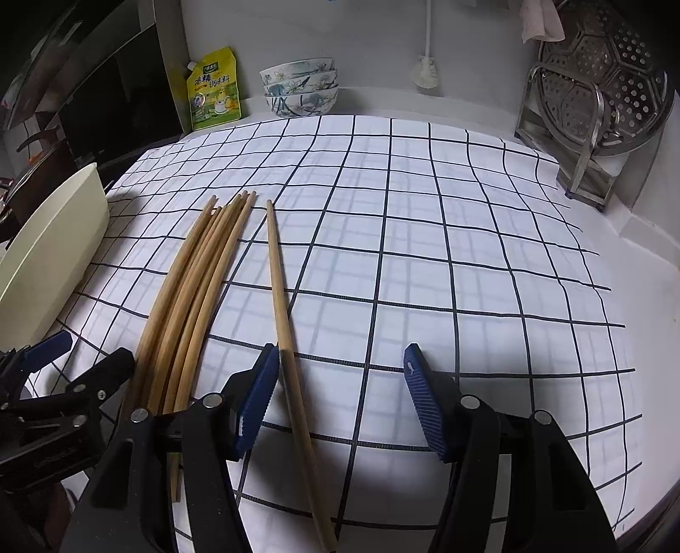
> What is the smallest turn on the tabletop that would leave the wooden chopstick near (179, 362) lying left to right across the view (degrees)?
67°
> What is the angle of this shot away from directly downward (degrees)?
39°
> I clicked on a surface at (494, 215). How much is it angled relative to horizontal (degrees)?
0°
